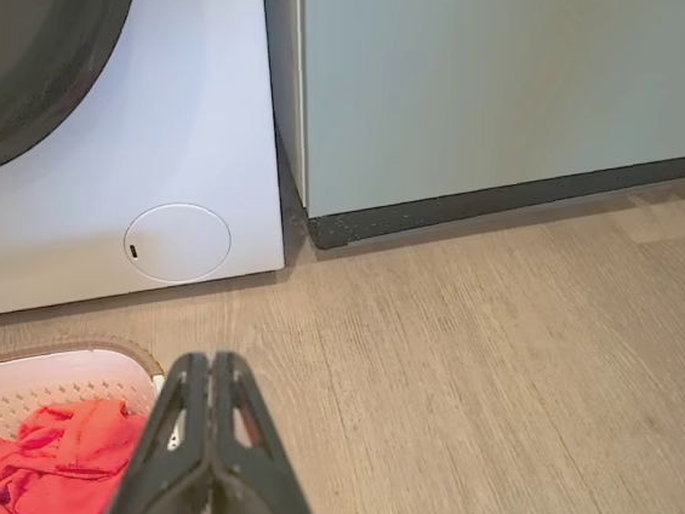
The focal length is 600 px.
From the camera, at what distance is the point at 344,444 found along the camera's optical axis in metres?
0.553

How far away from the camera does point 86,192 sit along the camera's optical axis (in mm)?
531

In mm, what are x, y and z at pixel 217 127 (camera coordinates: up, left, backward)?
(116, 111, -526)

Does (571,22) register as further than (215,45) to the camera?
Yes

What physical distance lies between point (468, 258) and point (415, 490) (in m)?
0.294

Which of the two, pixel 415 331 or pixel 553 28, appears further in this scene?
pixel 415 331

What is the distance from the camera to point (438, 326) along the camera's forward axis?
25.89 inches

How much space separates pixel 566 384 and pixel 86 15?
1.720ft

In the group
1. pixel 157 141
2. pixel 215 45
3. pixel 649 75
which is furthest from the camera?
pixel 649 75

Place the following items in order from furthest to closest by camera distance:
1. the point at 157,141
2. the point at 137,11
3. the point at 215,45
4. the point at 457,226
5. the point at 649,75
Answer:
the point at 457,226 → the point at 649,75 → the point at 157,141 → the point at 215,45 → the point at 137,11

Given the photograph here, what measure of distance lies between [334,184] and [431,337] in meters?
0.185

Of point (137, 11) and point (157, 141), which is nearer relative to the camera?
point (137, 11)

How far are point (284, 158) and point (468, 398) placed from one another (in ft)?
0.974

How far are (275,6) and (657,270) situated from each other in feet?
1.626

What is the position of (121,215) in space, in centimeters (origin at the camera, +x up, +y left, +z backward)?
(4.2, 21.6, -56.0)

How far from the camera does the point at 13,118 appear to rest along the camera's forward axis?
42.6cm

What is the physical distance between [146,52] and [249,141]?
12.6 centimetres

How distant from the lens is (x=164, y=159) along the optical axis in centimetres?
53.0

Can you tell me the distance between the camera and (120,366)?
438 mm

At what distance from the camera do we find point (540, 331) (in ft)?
2.155

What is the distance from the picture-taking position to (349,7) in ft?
1.646

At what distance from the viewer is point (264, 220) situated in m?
0.616

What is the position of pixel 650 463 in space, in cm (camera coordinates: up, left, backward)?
(-17.3, -25.1, -55.4)
